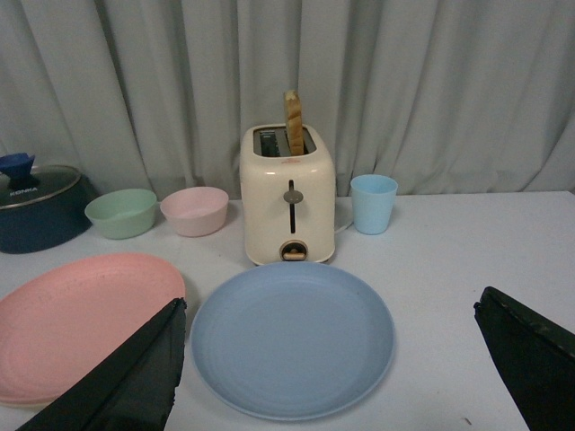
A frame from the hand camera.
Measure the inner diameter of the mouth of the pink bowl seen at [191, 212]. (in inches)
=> 4
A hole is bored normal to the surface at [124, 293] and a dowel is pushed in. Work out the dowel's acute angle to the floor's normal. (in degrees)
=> 1
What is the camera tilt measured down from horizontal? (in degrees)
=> 30
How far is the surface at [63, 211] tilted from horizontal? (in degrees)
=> 88
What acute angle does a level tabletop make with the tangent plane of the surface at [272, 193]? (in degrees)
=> 81
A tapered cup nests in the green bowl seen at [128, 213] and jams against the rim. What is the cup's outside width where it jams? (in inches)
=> 4
